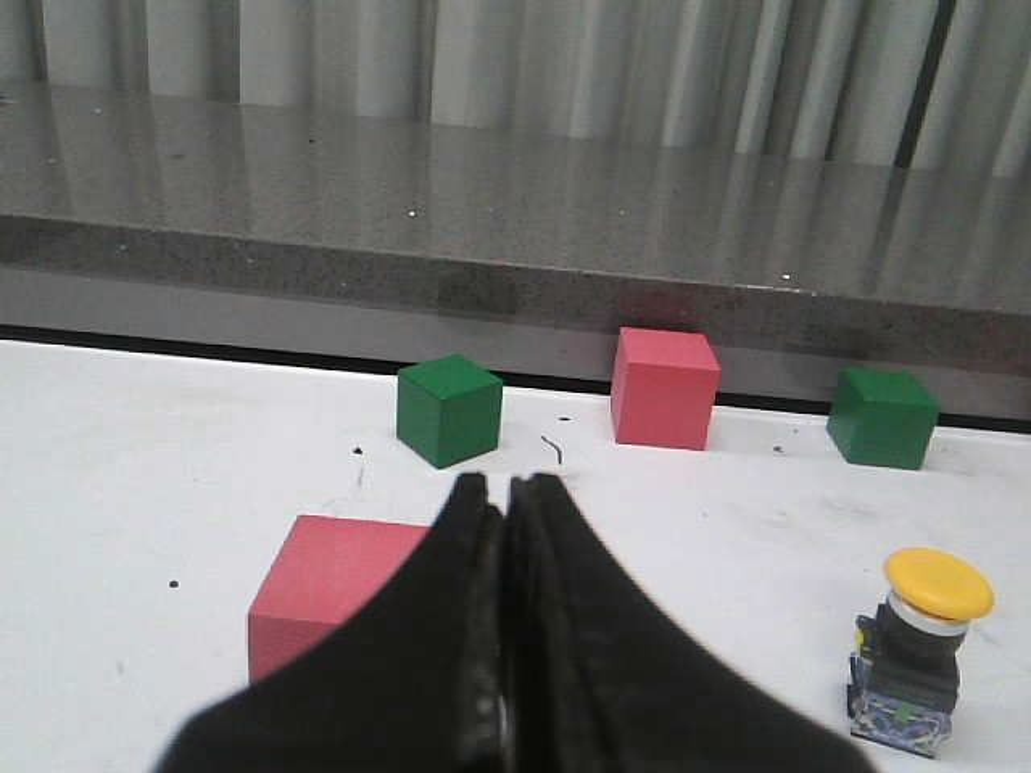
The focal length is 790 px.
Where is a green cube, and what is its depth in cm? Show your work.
Location: (448, 398)
Endpoints: (449, 356), (449, 464)
Size in pixels = 464 - 356 = 108 px
True size ≈ 6.9 cm
Depth = focal length × true size / size in pixels = 790 × 6.9 / 108 = 50.5 cm
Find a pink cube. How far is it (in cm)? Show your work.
Location: (667, 371)
Endpoints: (660, 444), (670, 332)
Size in pixels = √((670 - 660)² + (444 - 332)²) = 112 px
True size ≈ 7.8 cm
Depth = focal length × true size / size in pixels = 790 × 7.8 / 112 = 55.0 cm
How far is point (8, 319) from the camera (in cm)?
59.3
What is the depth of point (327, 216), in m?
0.626
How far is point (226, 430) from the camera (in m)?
0.501
